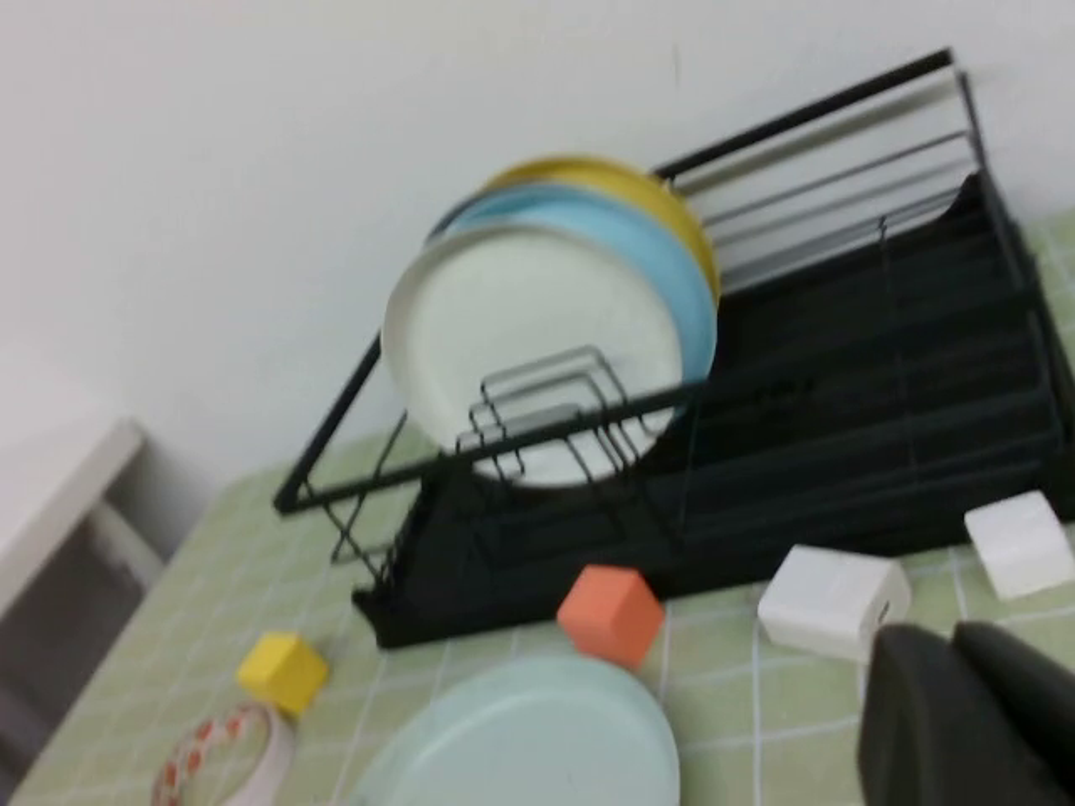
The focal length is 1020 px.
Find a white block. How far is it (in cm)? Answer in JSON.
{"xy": [827, 600], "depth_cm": 46.9}
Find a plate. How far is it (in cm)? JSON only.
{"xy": [565, 731], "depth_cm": 52.1}
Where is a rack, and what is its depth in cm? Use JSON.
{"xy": [886, 390], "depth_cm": 57.7}
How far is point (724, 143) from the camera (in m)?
0.698
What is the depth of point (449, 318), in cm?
63.1
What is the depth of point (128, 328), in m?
0.935
